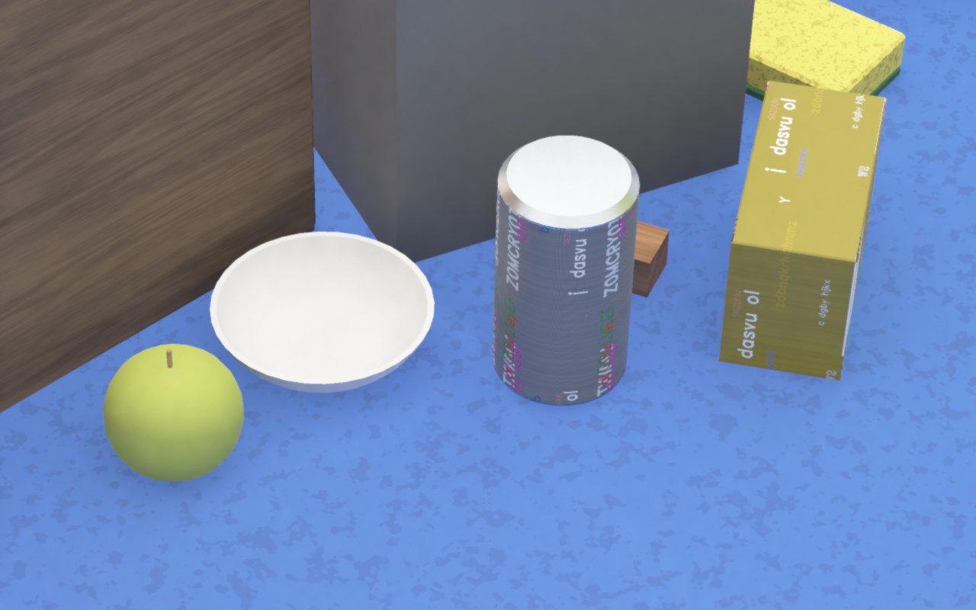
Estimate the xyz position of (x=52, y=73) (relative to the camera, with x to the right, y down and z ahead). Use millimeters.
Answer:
(-195, -104, 1302)

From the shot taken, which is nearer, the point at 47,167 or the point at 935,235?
the point at 47,167

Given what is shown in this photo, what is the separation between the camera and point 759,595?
132.3 centimetres

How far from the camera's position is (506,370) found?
140.7 centimetres

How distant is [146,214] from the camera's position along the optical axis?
139.9 cm

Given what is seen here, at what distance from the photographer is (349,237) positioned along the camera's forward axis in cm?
145.4

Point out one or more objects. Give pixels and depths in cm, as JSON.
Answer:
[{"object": "box", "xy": [801, 230], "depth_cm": 138.8}]

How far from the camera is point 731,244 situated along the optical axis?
1382mm

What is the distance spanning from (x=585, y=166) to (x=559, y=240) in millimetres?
43

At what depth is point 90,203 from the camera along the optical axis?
4.480 feet

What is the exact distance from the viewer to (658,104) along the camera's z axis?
149.1 centimetres

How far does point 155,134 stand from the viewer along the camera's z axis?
137.3 centimetres

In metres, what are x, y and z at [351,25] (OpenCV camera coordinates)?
(-0.067, -0.138, 1.436)

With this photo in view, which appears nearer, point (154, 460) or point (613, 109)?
point (154, 460)

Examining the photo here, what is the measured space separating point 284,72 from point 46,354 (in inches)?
7.05

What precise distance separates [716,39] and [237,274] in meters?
0.272

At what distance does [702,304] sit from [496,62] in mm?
164

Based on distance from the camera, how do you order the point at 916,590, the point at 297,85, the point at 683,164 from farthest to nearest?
the point at 683,164, the point at 297,85, the point at 916,590
